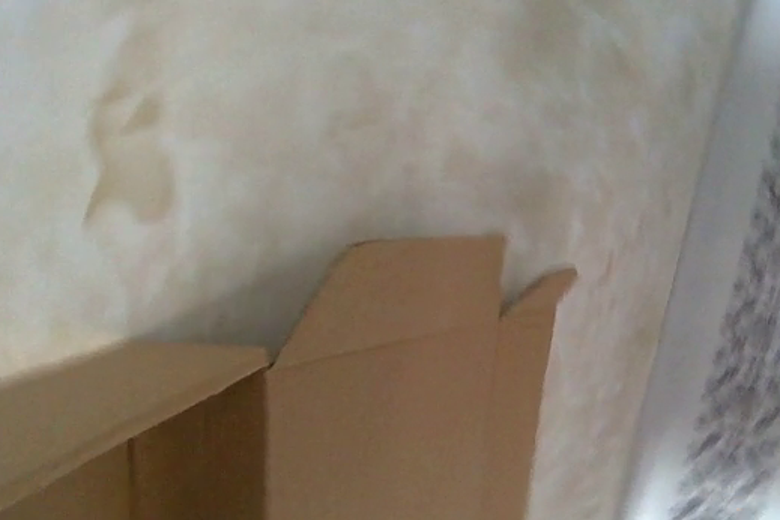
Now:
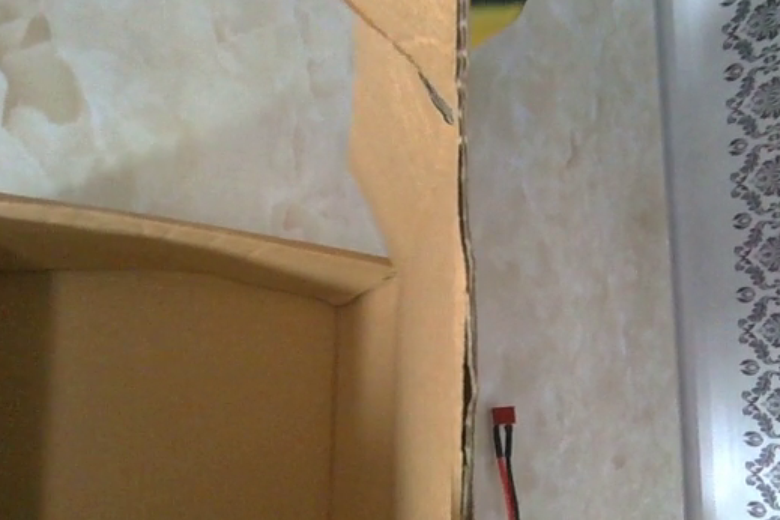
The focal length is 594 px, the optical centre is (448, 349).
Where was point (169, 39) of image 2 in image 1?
[280, 132]
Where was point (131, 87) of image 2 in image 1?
[229, 185]
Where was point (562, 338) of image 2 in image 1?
[547, 447]
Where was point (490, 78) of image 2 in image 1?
[561, 194]
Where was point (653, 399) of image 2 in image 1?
[599, 498]
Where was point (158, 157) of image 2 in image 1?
[238, 264]
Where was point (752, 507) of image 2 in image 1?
out of view
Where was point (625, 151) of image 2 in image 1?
[648, 269]
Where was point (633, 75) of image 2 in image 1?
[675, 196]
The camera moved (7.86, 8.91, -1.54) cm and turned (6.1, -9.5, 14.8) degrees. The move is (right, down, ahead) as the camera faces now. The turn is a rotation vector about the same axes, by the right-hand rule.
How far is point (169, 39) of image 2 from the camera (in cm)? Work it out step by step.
Same point in image 1: (280, 132)
Lens distortion: small
Corrected for the turn = (280, 132) rotated by (-6.1, 9.5, -14.8) degrees = (347, 241)
Disparity in y = 241 − 39 = 202 px
Pixels from centre = 241 − 349 = -108 px
Depth = (focal length × move down − pixels from centre × move ahead) / disparity = (594 × 8.91 − (-108) × (-1.54)) / 202 = (5292.54 − 166.32) / 202 = 5126.22 / 202 = 25.4 cm
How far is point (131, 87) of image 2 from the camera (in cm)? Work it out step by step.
Same point in image 1: (229, 185)
Lens distortion: small
Corrected for the turn = (229, 185) rotated by (-6.1, 9.5, -14.8) degrees = (313, 302)
Disparity in y = 302 − 87 = 215 px
Pixels from centre = 302 − 349 = -47 px
Depth = (focal length × move down − pixels from centre × move ahead) / disparity = (594 × 8.91 − (-47) × (-1.54)) / 215 = (5292.54 − 72.38) / 215 = 5220.16 / 215 = 24.3 cm
